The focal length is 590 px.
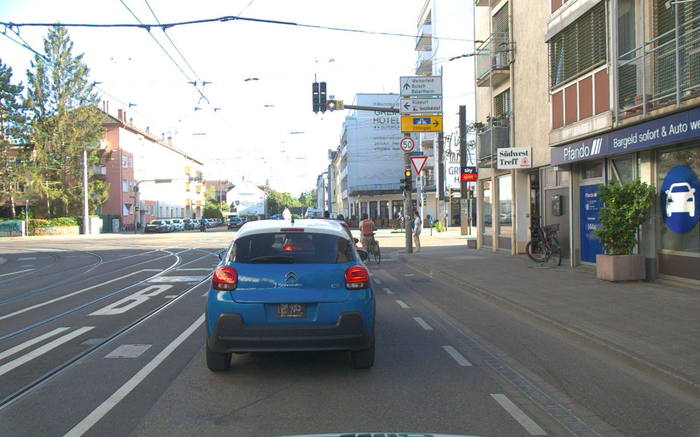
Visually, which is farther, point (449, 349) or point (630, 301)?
point (630, 301)

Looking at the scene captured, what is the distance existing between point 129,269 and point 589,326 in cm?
1363

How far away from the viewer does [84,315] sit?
9274 mm

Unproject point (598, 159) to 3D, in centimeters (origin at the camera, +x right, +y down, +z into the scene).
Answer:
(572, -125, 1385)

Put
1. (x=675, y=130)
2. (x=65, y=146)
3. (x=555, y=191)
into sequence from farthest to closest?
(x=65, y=146)
(x=555, y=191)
(x=675, y=130)

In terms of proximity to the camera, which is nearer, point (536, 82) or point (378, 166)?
point (536, 82)

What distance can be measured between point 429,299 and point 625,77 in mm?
5613

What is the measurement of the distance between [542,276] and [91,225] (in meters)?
56.1

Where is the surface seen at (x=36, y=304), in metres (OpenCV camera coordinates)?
(-5.79, 1.55, 10.67)

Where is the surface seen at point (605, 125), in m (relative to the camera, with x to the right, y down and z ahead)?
(5.13, -1.76, 12.10)

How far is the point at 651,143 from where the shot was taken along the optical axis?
10.7 meters

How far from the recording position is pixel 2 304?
35.1 feet

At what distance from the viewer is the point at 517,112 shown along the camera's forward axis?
18.8 metres

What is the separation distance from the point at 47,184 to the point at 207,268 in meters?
50.5

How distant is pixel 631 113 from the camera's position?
1116 cm

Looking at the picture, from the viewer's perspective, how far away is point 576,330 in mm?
7429

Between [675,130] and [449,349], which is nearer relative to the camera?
[449,349]

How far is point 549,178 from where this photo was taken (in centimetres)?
1674

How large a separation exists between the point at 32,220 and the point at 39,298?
51.7 metres

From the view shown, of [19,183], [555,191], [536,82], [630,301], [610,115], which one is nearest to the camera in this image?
[630,301]

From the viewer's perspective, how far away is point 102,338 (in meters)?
7.49

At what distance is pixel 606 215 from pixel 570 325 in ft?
15.8

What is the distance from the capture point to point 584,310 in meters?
8.63
